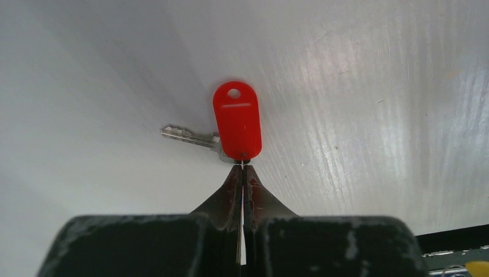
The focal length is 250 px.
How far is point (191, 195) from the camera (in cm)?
18.2
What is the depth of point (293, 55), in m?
0.109
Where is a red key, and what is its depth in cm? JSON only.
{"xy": [234, 102], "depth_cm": 12.0}
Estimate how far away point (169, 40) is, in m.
0.106
